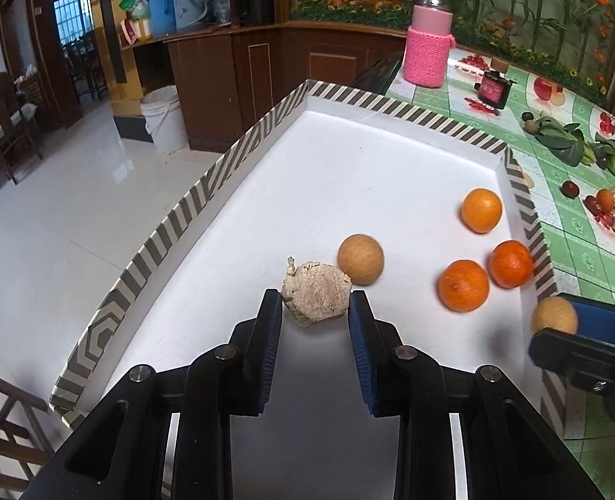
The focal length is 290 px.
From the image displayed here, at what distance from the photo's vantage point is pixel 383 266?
154mm

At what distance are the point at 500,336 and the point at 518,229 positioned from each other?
9.7 cm

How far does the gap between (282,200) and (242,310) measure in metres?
0.085

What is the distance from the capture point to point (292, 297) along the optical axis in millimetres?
115

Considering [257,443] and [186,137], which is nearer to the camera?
[257,443]

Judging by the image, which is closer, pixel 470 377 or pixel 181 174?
pixel 470 377

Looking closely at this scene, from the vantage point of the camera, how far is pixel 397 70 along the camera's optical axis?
453mm

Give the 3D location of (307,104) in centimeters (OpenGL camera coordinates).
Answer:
(0.0, 15.3, -27.5)

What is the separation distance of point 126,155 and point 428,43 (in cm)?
195.2

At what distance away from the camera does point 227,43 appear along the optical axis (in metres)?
1.020

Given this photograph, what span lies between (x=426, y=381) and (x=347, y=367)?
0.231 feet

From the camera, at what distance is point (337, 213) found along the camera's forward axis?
194 millimetres

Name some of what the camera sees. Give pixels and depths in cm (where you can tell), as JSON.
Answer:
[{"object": "green tablecloth", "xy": [596, 253]}, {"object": "tan round fruit", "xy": [554, 316]}, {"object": "pink bottle", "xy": [427, 46], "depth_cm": 34.6}, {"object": "white tray", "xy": [350, 151], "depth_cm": 24.0}]

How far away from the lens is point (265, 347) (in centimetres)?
8.5

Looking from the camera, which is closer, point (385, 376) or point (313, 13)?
point (385, 376)

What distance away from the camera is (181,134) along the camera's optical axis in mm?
1553

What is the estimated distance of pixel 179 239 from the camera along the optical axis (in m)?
0.148

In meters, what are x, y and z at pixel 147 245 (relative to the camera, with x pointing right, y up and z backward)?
(-0.076, 0.001, -0.122)
